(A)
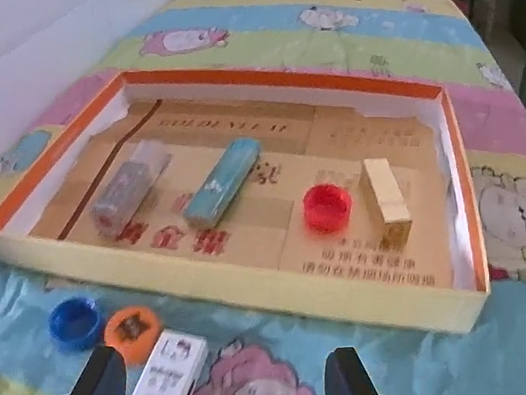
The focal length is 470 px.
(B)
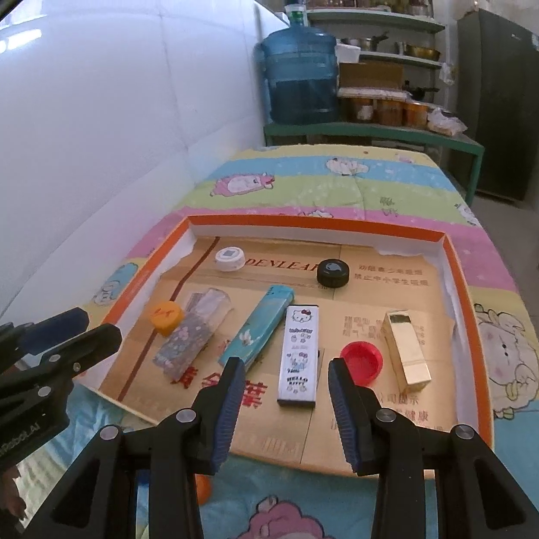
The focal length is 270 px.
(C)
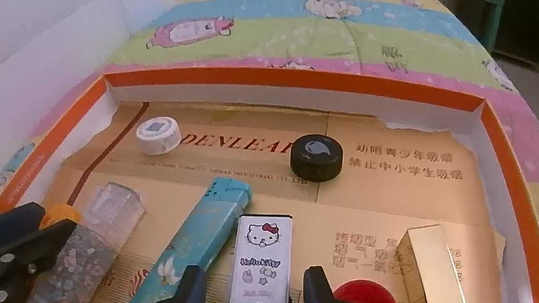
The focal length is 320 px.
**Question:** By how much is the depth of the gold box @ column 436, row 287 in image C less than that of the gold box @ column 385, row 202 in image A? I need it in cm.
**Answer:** 16.6 cm.

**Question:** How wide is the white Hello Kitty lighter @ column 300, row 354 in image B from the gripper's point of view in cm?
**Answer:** 2.6 cm.

